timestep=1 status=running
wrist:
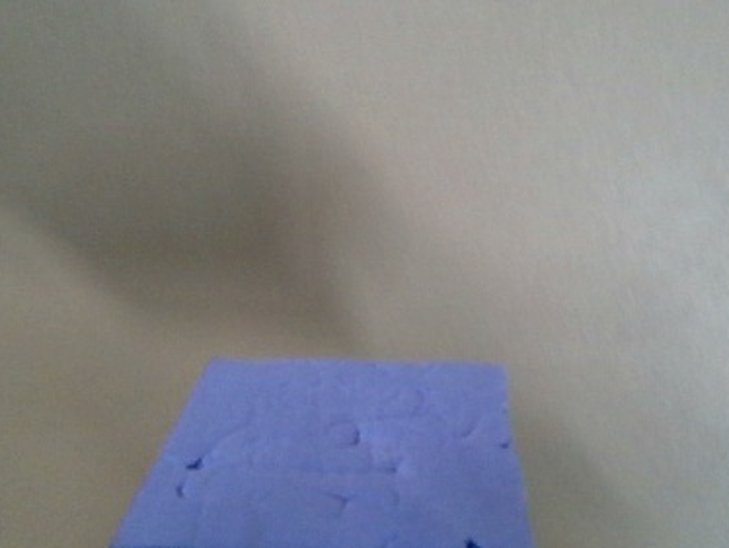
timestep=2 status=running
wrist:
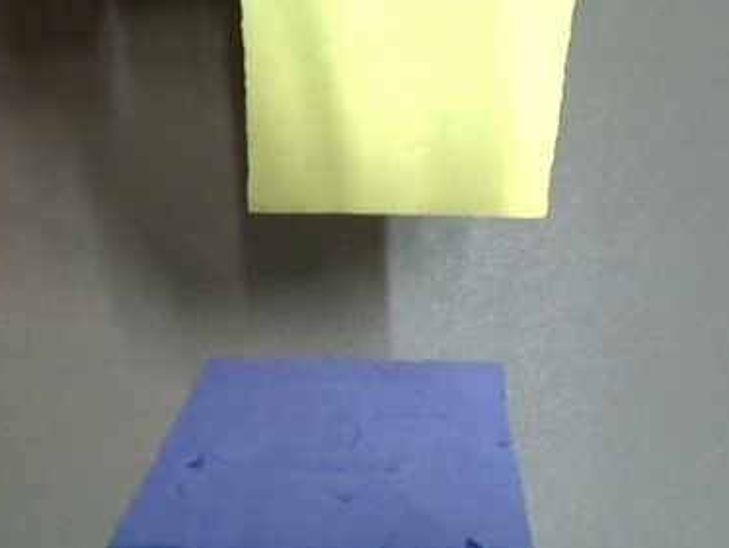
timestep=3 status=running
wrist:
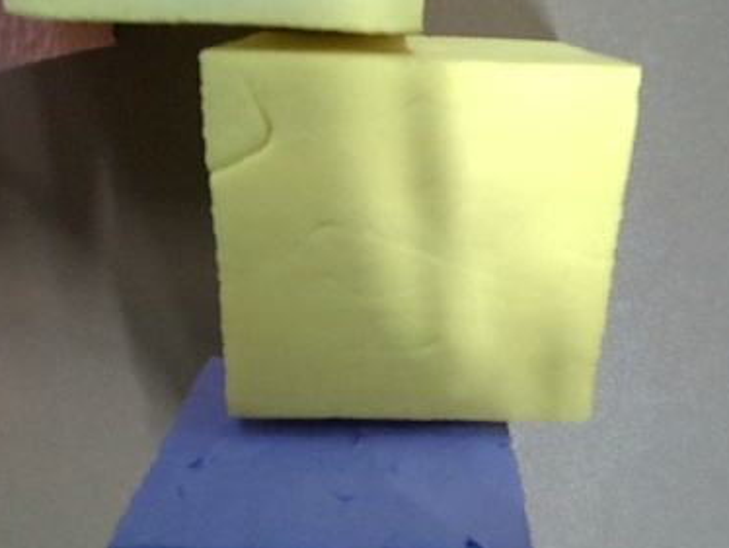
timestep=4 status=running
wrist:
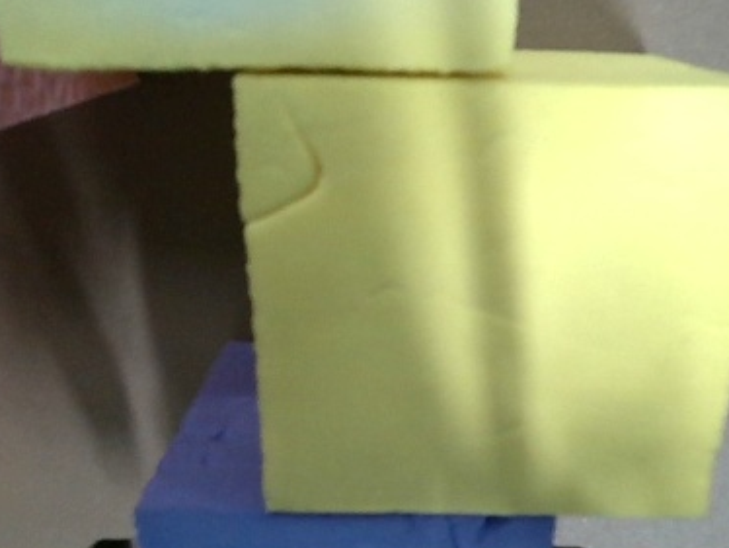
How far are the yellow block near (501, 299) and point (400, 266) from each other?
1.3 cm
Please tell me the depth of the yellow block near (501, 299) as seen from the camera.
9.2 cm
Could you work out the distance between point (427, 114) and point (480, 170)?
0.9 cm
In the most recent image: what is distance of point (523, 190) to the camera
8.7 cm
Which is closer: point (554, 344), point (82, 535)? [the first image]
point (554, 344)
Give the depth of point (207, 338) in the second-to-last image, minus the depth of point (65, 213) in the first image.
-7.5 cm
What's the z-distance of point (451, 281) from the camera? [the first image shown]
25.8 cm
